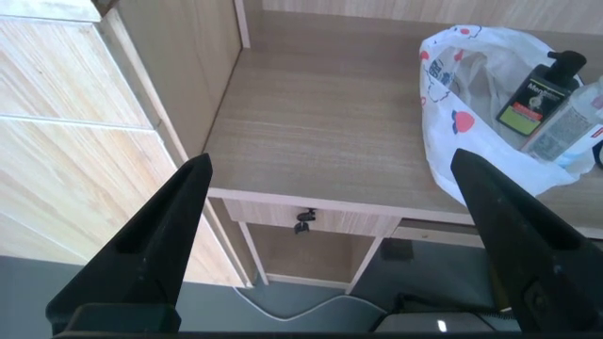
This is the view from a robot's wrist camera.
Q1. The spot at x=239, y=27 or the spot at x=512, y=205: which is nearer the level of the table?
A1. The spot at x=239, y=27.

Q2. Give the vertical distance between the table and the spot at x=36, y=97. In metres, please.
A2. Roughly 0.143 m.

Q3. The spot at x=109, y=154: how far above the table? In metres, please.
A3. Roughly 0.047 m.

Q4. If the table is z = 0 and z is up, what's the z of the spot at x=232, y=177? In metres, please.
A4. Roughly 0.000 m.

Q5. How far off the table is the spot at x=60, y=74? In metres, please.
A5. Roughly 0.180 m.

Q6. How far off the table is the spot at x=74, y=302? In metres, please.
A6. Roughly 0.311 m.

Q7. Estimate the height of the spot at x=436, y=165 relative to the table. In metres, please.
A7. Roughly 0.041 m.

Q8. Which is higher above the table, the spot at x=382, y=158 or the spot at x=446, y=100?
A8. The spot at x=446, y=100.

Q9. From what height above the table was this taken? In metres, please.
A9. Roughly 0.386 m.

